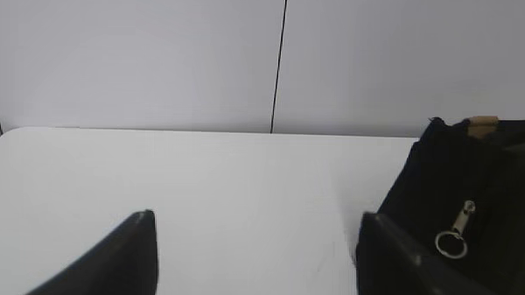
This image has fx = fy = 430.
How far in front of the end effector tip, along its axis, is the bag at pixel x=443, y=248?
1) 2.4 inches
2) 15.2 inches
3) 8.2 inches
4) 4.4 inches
3
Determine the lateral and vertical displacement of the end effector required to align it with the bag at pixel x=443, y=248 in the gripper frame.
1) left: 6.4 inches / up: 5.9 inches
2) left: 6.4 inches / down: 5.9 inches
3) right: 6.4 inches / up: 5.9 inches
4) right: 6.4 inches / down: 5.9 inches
4
